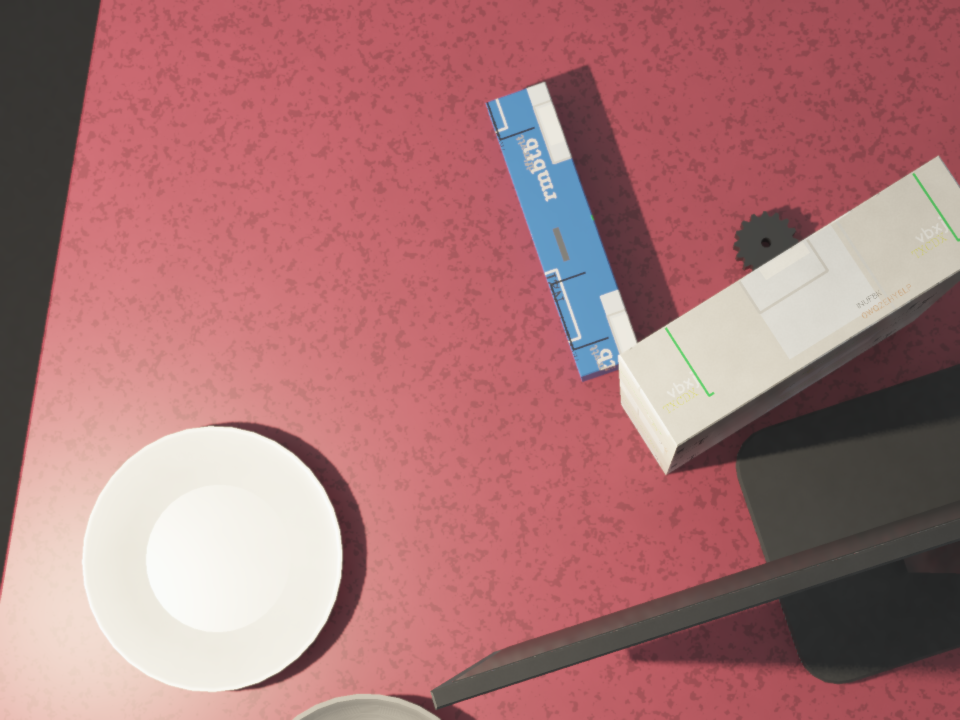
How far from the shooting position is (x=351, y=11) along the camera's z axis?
4.111 ft

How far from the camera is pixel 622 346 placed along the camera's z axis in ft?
3.86

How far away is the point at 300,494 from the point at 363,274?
15.3 cm

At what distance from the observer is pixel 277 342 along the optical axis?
1.23 metres

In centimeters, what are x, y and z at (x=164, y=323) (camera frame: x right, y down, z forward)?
(-21.2, -2.5, 123.9)

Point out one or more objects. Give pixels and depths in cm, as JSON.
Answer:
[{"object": "gear", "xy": [761, 234], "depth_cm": 119.8}]

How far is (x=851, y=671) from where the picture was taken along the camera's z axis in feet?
3.83

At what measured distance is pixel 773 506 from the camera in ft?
3.88

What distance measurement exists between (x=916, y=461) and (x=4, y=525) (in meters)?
1.03

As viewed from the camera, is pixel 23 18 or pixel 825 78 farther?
pixel 23 18

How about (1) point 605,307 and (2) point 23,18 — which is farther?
(2) point 23,18

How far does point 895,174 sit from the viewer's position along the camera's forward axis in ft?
3.97

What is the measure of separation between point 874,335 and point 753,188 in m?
0.20

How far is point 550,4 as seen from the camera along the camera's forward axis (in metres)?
1.24

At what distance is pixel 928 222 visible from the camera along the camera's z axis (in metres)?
0.92

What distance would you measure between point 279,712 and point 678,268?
15.39 inches

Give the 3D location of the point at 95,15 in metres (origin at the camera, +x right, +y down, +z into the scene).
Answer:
(-0.399, -0.358, 1.917)
